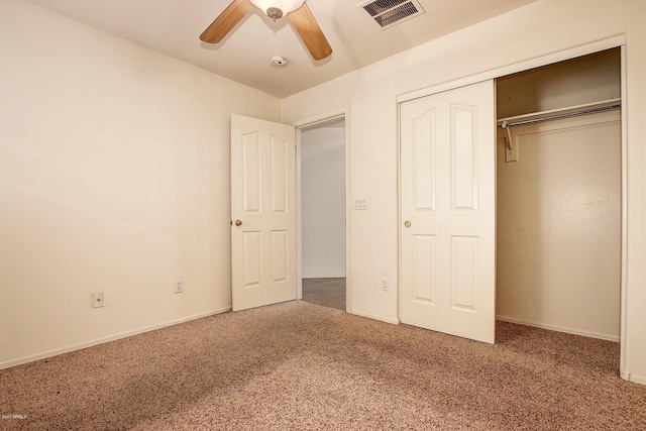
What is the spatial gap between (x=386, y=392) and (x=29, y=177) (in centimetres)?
262

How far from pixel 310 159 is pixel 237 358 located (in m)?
3.73

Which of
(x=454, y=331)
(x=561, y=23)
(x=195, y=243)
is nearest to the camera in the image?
(x=561, y=23)

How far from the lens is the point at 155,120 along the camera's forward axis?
9.04 feet

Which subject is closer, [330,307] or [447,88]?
[447,88]

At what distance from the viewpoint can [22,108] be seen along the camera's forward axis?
2.11 m

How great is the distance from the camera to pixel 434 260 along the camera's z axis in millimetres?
2646

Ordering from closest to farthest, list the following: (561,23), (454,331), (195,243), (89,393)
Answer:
1. (89,393)
2. (561,23)
3. (454,331)
4. (195,243)

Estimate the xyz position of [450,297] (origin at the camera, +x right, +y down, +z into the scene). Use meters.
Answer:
(1.02, 0.65, 2.56)

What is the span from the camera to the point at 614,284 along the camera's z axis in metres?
2.43

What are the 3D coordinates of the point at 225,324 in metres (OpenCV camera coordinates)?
(-0.86, 0.97, 2.83)

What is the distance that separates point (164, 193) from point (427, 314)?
2496 mm

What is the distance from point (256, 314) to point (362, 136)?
201 cm

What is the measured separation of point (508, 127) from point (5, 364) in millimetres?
4046

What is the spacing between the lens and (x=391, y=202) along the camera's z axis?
113 inches

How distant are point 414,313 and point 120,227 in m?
2.52

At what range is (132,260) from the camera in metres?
2.60

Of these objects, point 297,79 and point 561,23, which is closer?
point 561,23

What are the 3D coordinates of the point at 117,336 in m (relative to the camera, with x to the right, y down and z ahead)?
(-1.61, 0.95, 2.50)

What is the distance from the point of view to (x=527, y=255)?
2.79 m

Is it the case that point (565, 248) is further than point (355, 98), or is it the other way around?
point (355, 98)

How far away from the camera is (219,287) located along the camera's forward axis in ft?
10.5

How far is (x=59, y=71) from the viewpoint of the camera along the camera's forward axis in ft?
7.39
